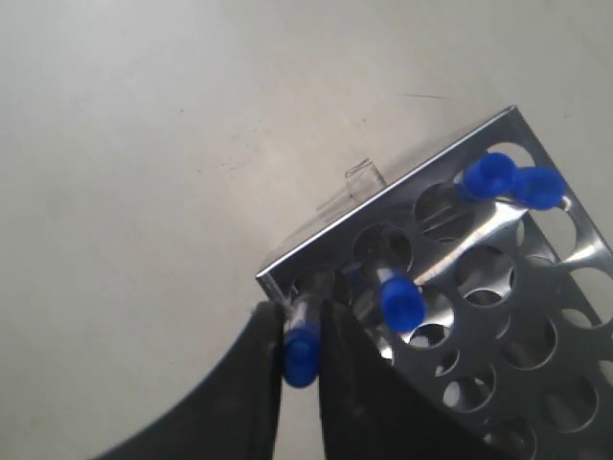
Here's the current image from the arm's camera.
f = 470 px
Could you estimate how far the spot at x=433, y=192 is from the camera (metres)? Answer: Approx. 0.164 m
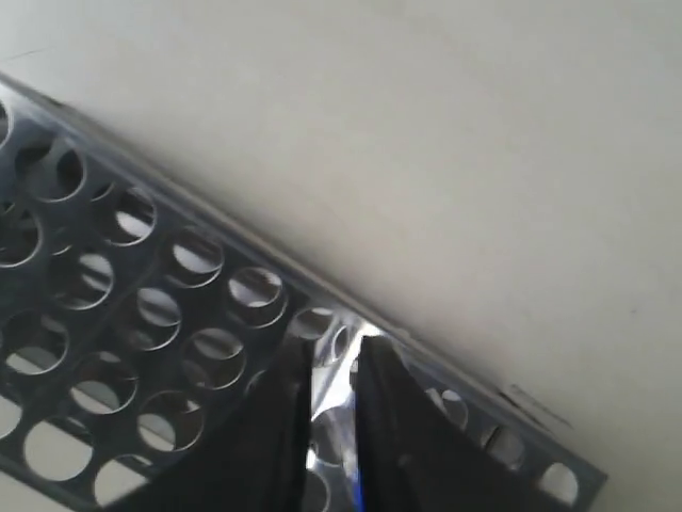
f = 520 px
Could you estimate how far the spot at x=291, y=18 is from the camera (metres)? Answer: Approx. 0.262 m
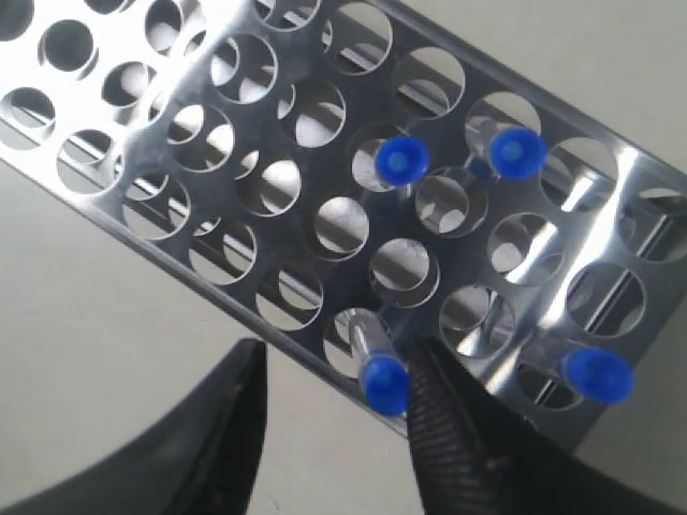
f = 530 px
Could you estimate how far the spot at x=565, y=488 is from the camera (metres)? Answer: Approx. 0.065 m
